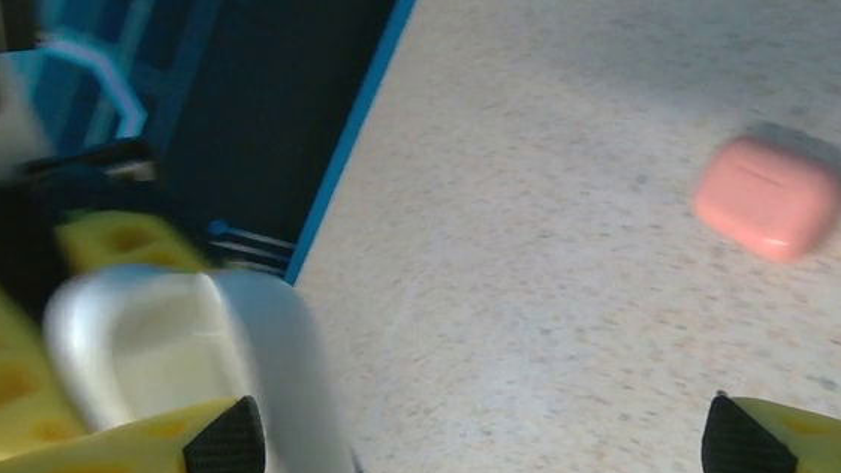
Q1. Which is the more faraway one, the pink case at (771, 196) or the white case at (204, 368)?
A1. the pink case

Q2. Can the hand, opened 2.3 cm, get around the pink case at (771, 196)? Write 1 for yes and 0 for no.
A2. 0

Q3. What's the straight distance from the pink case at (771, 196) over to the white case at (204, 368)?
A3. approximately 21.9 cm

